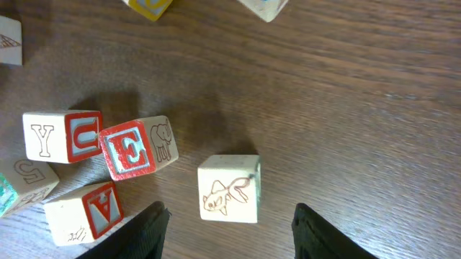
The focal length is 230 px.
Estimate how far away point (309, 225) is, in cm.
7.7
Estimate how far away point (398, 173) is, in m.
0.130
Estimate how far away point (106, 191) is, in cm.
15.9
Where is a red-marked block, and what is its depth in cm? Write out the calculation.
Pixel: (138, 143)
Opposite edges: (104, 157), (174, 138)
Size in the image = sqrt((174 - 104)^2 + (157 - 138)^2) = 73 px
Physical size ≈ 4.1 cm
Distance from the camera = focal length * physical size / size in the image = 230 * 4.1 / 73 = 12.9 cm
